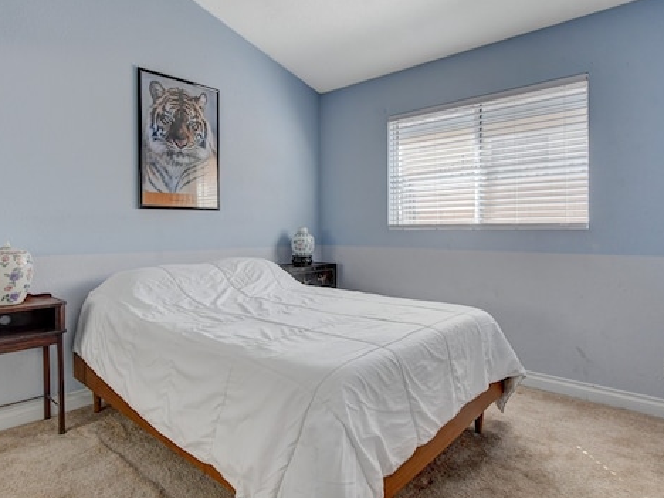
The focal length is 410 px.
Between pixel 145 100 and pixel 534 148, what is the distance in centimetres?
271

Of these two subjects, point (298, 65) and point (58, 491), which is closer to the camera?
point (58, 491)

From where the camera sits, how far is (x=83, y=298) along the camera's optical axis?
2.57 meters

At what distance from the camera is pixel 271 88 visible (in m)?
3.69

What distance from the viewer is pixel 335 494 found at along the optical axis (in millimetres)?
1156

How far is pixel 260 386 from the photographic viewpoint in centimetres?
139

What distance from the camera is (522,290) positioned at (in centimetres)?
297

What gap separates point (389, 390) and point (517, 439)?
1.19 meters

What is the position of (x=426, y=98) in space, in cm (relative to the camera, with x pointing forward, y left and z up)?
(341, -78, 126)

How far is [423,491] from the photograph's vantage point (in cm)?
177

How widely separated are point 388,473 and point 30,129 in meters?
2.55

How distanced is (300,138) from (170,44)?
1.45 metres

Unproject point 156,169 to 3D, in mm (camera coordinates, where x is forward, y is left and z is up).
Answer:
(2865, 1237, 563)

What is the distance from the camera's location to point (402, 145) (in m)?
3.62

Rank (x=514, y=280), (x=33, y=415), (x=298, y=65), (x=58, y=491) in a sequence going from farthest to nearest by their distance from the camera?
1. (x=298, y=65)
2. (x=514, y=280)
3. (x=33, y=415)
4. (x=58, y=491)

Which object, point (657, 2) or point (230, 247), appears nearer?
point (657, 2)

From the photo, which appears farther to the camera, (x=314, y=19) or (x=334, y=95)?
(x=334, y=95)

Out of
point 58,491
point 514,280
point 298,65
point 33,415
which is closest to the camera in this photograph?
point 58,491

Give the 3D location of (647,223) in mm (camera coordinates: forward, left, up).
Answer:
(2496, -1864, 156)

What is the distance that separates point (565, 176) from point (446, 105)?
1051 millimetres

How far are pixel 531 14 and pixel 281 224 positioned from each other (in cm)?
250

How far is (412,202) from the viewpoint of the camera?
140 inches

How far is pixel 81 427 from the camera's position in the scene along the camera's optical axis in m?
2.32
